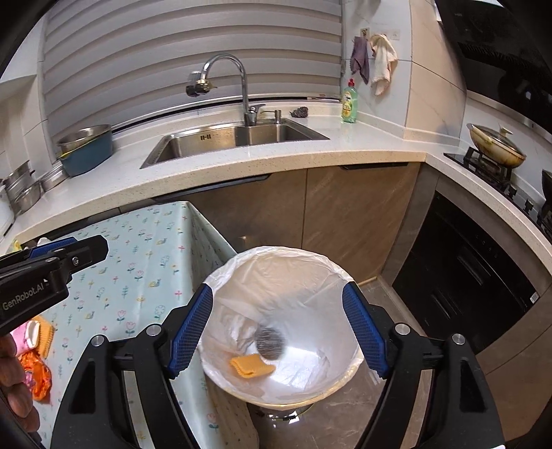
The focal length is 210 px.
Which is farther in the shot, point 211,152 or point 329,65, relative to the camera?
point 329,65

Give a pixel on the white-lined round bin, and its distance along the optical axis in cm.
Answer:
(296,266), 36.9 cm

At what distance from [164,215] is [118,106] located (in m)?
0.806

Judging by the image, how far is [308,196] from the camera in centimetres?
60.7

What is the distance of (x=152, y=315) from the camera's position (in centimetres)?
23.8

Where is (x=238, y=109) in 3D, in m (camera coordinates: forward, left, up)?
(0.880, 0.184, 0.576)

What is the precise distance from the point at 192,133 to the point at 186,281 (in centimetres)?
75.9

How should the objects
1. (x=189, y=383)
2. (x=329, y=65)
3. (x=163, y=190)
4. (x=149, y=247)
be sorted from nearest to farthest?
(x=189, y=383) < (x=149, y=247) < (x=163, y=190) < (x=329, y=65)

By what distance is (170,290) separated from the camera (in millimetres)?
272

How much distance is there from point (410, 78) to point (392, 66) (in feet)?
0.356

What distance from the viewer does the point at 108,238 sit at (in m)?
0.364

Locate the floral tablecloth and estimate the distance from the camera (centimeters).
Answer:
(145, 272), 29.7 centimeters

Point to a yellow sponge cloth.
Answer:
[251, 369]

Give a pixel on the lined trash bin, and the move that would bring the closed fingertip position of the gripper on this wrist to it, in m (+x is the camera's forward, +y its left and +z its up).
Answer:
[220, 272], offset (0.193, 0.089, -0.026)

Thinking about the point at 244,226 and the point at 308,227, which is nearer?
the point at 244,226

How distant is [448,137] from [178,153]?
4.490ft

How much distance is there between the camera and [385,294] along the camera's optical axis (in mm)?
1042

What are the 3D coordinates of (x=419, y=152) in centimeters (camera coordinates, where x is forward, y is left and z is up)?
(61.4, -51.8, 29.0)

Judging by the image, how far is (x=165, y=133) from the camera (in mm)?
818

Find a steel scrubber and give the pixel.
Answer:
[271,343]

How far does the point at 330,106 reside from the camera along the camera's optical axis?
3.254 ft

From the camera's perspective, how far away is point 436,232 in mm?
687
